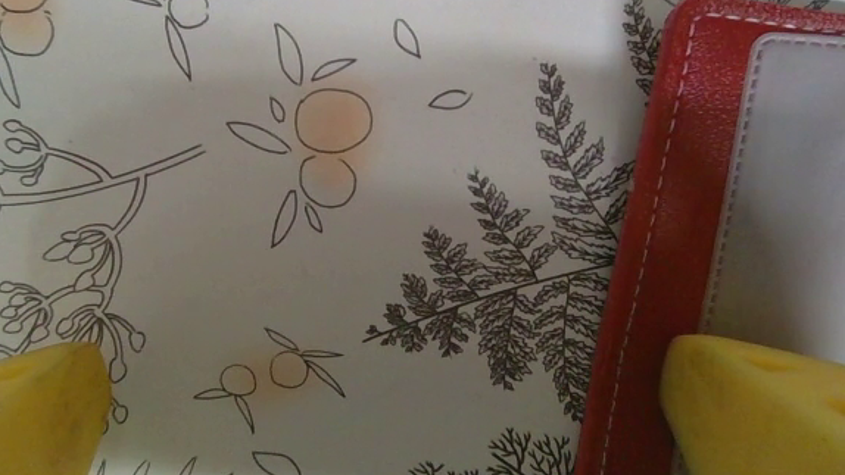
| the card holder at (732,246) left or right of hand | right |
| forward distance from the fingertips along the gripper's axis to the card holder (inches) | 0.3 |
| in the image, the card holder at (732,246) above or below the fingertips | above |
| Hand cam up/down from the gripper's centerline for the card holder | up |
